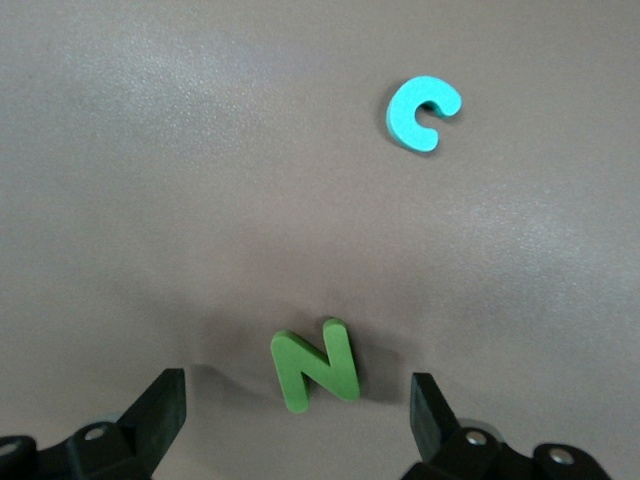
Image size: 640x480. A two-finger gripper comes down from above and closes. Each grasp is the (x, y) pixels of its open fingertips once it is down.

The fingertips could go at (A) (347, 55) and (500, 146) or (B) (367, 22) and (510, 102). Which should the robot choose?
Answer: A

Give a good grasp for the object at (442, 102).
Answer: [[333, 69], [500, 158]]

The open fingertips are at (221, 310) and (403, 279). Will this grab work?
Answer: No

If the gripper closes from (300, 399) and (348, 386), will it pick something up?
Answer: No

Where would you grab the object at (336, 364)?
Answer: [[251, 378], [380, 347]]

